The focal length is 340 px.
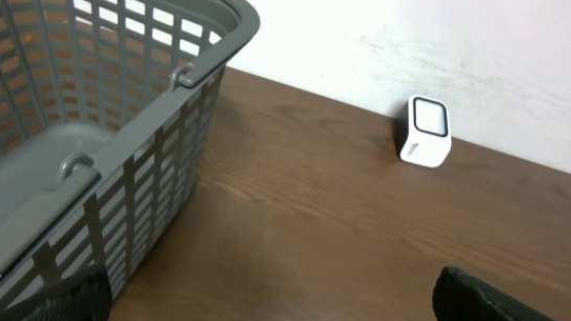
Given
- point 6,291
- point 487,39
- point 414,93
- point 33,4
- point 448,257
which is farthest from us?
point 414,93

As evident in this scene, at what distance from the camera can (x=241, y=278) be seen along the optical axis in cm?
42.7

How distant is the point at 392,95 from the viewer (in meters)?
0.745

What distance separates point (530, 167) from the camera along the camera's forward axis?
773 mm

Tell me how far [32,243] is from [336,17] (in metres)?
0.645

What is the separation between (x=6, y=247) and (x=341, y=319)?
0.385 meters

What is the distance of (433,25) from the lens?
641mm

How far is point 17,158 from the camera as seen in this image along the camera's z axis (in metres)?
0.428

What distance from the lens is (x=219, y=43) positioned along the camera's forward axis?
0.268 metres

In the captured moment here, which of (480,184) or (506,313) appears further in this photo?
(480,184)

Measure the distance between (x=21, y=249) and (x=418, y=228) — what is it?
544 mm

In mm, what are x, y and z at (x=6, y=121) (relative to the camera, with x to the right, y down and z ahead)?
(-343, -48, 402)

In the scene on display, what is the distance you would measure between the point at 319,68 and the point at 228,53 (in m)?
0.497

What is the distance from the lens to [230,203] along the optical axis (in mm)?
501

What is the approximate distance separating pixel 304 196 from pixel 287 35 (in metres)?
0.349

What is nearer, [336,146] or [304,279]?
[304,279]

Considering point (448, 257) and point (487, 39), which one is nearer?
point (448, 257)

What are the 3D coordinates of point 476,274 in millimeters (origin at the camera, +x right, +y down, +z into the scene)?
(290, 173, 527)

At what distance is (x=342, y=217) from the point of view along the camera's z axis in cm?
53.8

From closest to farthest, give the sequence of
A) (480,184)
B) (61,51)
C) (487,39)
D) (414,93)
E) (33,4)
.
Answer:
1. (33,4)
2. (61,51)
3. (487,39)
4. (480,184)
5. (414,93)

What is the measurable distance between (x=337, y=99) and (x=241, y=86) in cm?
21.6

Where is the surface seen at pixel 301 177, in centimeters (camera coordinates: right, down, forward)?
(2.7, 2.8, 57.6)

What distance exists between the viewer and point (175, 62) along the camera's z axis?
0.388 meters
